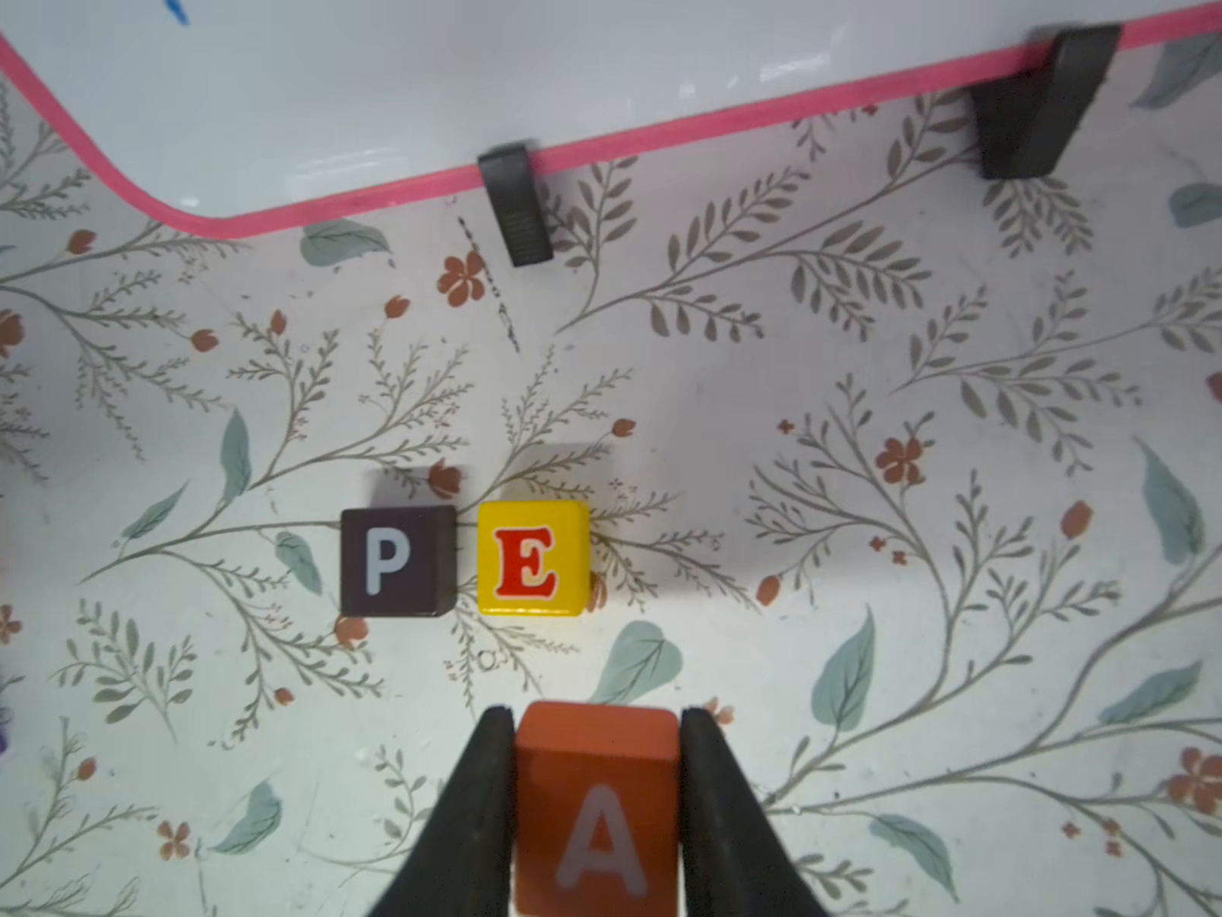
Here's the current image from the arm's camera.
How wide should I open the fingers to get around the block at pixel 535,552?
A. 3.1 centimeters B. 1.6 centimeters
A.

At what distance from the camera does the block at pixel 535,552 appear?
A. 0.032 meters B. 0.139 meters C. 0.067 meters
B.

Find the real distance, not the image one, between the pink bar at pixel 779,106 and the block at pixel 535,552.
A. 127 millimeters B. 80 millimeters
A.

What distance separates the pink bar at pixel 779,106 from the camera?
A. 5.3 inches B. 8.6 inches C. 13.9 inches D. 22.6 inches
A.

